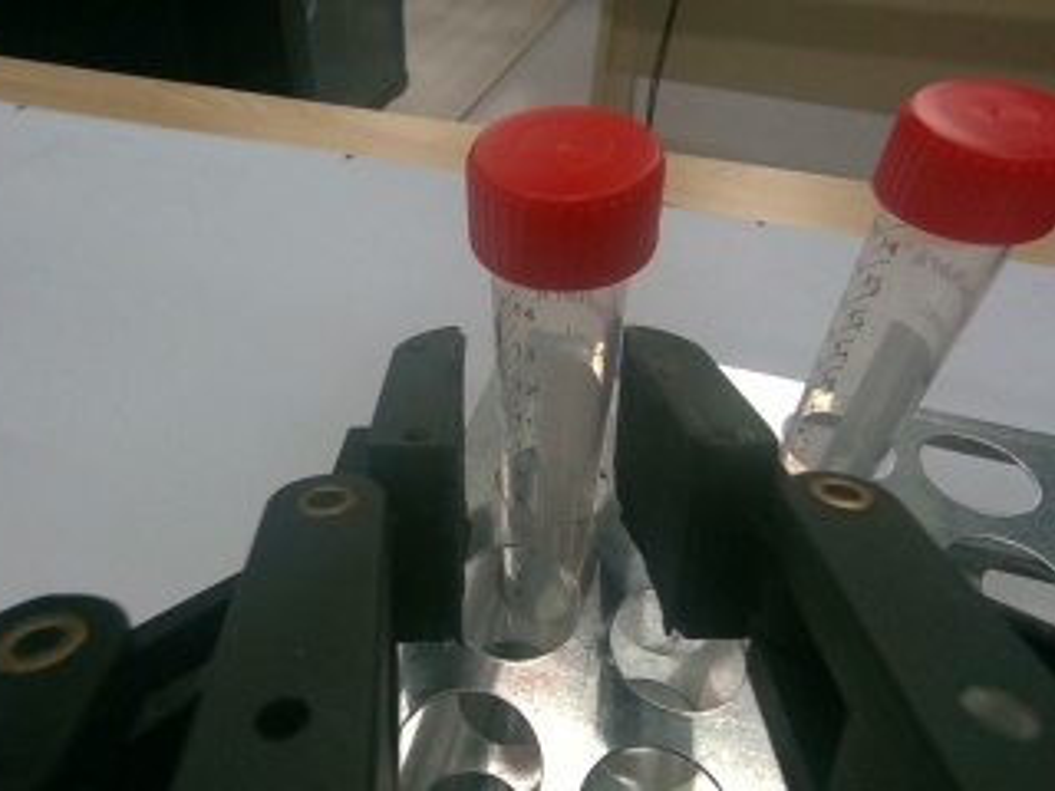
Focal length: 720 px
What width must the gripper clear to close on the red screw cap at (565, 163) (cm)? My estimate is 1.8 centimetres.
